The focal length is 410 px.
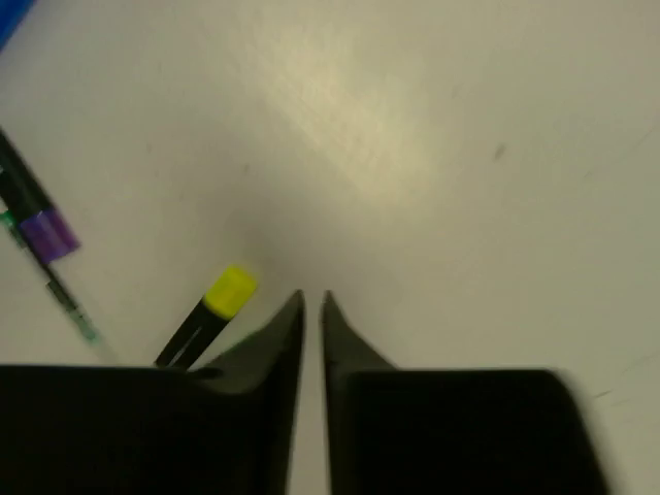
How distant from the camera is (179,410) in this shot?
0.036 m

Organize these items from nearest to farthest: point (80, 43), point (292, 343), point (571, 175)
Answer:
point (292, 343) < point (80, 43) < point (571, 175)

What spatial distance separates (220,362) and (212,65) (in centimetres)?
25.8

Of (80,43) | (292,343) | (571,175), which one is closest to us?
(292,343)

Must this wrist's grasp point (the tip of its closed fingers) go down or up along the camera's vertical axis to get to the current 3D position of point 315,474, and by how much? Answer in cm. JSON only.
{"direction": "down", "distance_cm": 18.3}

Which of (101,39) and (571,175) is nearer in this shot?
(101,39)

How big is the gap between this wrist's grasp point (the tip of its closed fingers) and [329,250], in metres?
0.167

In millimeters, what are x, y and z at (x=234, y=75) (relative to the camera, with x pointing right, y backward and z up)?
(-67, -283, 126)

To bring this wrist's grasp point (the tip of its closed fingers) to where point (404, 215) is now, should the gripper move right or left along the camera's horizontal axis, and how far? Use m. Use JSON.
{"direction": "right", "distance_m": 0.064}

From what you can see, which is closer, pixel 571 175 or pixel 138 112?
pixel 138 112

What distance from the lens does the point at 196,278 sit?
0.315m

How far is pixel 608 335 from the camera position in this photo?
0.346 m

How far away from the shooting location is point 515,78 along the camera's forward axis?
29.4 cm

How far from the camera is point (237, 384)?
69 mm

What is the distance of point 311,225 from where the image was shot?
1.017 feet

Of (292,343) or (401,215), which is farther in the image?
(401,215)

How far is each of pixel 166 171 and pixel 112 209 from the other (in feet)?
0.165

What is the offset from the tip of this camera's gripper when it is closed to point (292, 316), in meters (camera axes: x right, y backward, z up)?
(-0.005, 0.031, -0.002)

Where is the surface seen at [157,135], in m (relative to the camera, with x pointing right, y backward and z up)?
(-0.125, -0.290, 0.085)

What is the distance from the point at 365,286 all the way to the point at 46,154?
255 mm

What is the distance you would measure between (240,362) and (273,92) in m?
0.248

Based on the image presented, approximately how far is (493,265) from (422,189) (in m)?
0.087

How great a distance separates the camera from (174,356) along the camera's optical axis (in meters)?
0.315

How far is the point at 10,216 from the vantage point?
0.295 metres

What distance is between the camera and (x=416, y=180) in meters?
0.306

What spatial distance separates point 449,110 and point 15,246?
1.118 feet

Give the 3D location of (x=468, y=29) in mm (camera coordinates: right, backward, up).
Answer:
(98, -285, 160)
